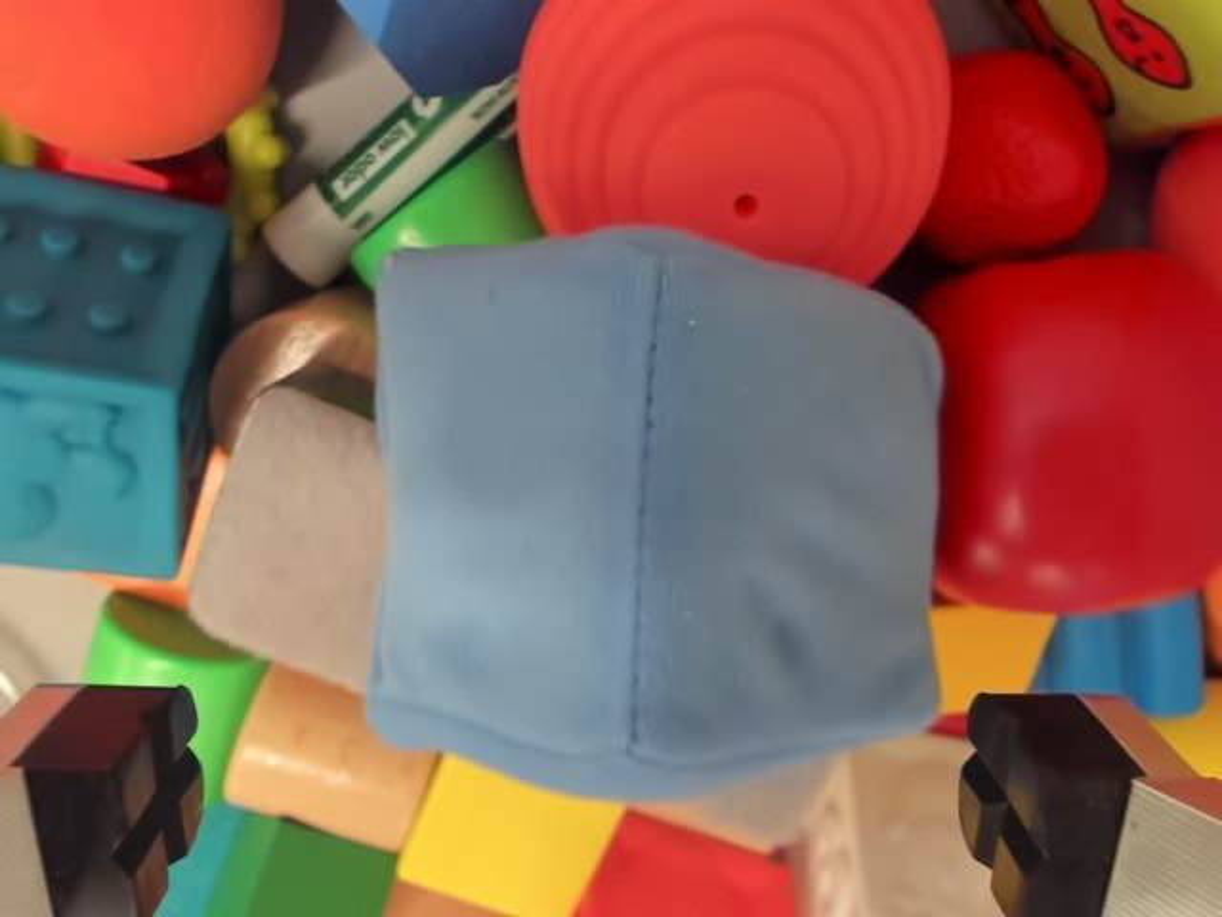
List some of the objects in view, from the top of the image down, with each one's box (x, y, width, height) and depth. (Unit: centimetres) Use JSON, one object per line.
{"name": "orange ball", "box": [0, 0, 283, 160], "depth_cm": 16.4}
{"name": "red round lid", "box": [519, 0, 430, 283], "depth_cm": 14.9}
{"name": "red toy strawberry", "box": [920, 52, 189, 214], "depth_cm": 18.5}
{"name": "white green marker", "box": [263, 76, 254, 211], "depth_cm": 21.6}
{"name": "green wooden block", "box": [351, 139, 193, 149], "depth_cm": 19.6}
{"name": "red wooden block", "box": [38, 143, 191, 63], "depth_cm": 20.7}
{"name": "blue plastic block", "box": [0, 168, 231, 411], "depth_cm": 17.7}
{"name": "blue fabric cube", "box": [369, 231, 572, 568], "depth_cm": 12.7}
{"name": "red plastic apple", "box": [918, 250, 304, 363], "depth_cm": 18.1}
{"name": "blue plastic block", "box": [1033, 594, 172, 122], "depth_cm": 23.2}
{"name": "green wooden block", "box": [86, 594, 181, 210], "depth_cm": 22.1}
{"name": "yellow wooden block", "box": [930, 606, 126, 110], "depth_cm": 22.2}
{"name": "natural wooden block", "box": [225, 665, 212, 187], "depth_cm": 23.0}
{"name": "yellow wooden block", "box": [397, 755, 227, 162], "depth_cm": 23.0}
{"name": "red wooden block", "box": [577, 812, 219, 105], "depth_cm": 25.0}

